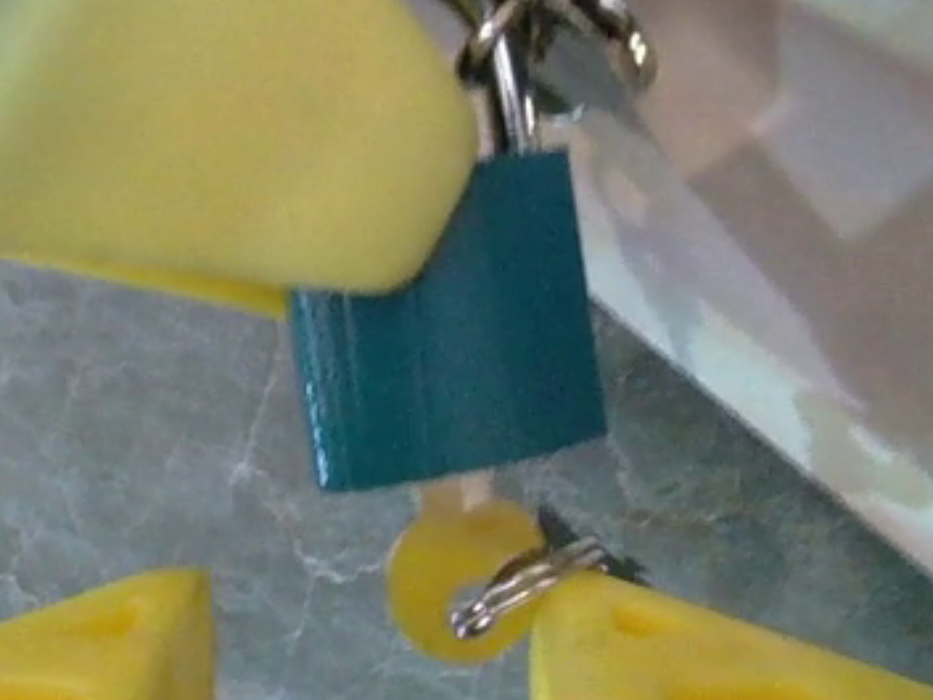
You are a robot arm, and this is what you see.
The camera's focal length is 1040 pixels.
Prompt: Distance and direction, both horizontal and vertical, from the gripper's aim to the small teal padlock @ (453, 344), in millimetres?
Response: 6 mm to the right and 28 mm up

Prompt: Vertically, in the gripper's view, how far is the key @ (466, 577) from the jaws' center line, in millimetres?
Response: 5 mm up

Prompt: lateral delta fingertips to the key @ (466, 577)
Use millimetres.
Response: 8 mm to the right

